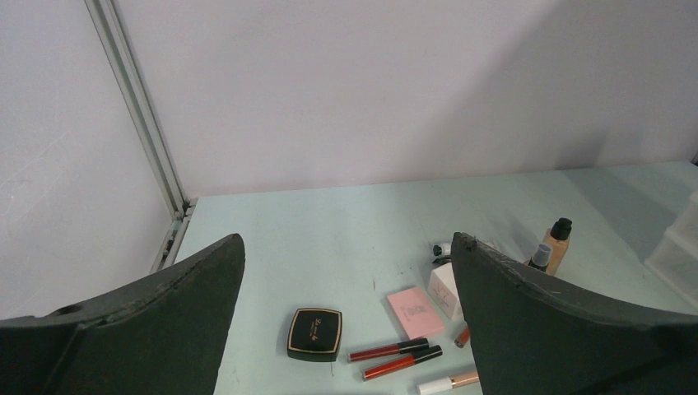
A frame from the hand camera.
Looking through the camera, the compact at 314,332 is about 0.45 m away.
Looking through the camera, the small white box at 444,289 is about 0.48 m away.
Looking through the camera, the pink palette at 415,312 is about 0.48 m away.
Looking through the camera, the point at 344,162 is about 0.72 m away.
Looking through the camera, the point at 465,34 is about 0.60 m away.
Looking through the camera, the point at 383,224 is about 0.65 m away.
